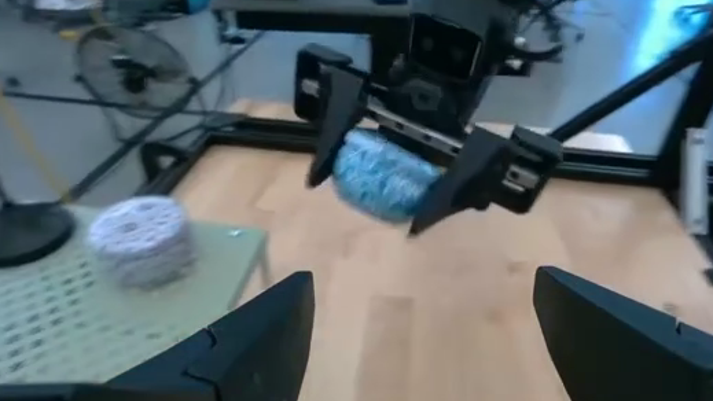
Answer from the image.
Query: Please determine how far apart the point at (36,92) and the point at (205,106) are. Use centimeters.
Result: It's about 107.9 cm.
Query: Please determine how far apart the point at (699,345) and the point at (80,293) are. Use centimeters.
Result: It's about 33.8 cm.
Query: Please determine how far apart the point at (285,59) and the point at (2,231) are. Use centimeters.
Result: It's about 319.8 cm.
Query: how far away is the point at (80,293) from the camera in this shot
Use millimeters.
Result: 302 mm, roughly.
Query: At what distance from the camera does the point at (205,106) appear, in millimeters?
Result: About 2655 mm.
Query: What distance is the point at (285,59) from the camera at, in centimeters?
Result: 333.0 cm.
